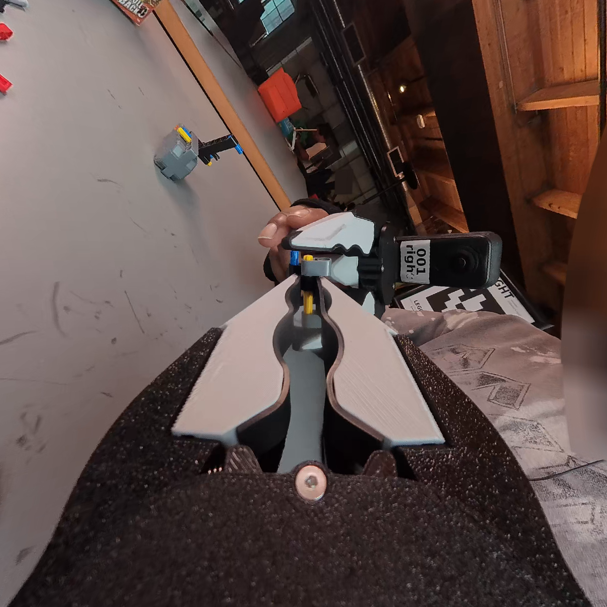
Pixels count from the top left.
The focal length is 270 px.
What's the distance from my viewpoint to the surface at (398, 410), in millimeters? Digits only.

69

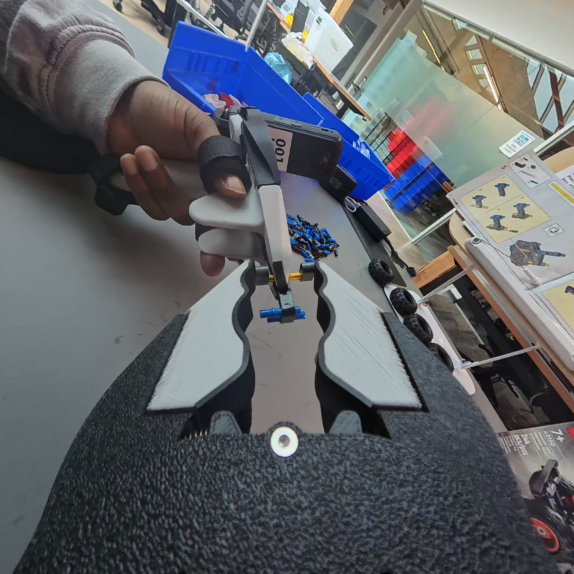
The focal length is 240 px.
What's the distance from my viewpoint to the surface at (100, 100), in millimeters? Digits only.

170

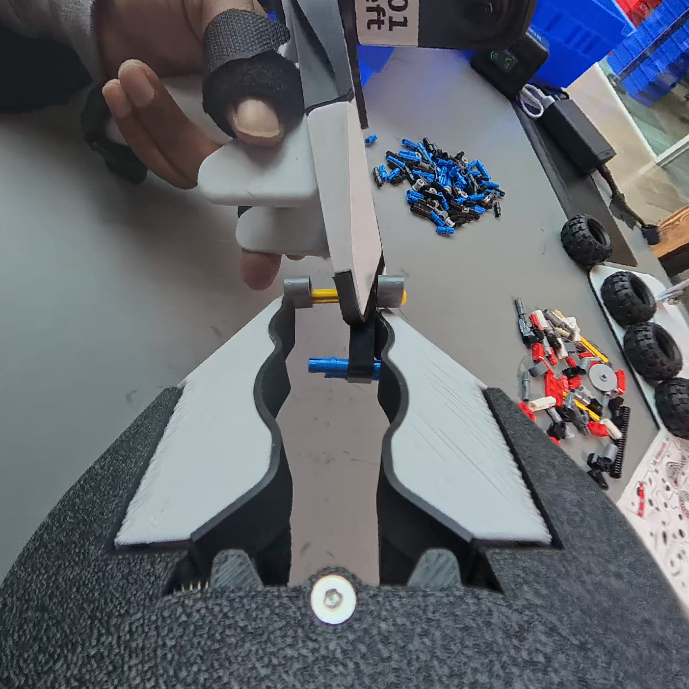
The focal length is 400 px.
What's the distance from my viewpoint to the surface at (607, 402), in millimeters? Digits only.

335

